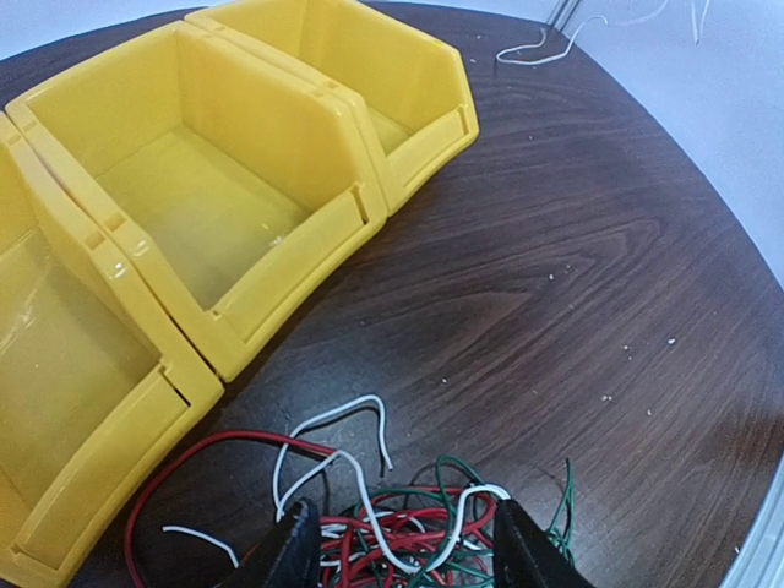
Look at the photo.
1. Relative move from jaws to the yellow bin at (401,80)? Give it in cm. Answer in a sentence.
Your fingertips get to the yellow bin at (401,80) if you move the hand 0 centimetres left, 13 centimetres up and 25 centimetres forward.
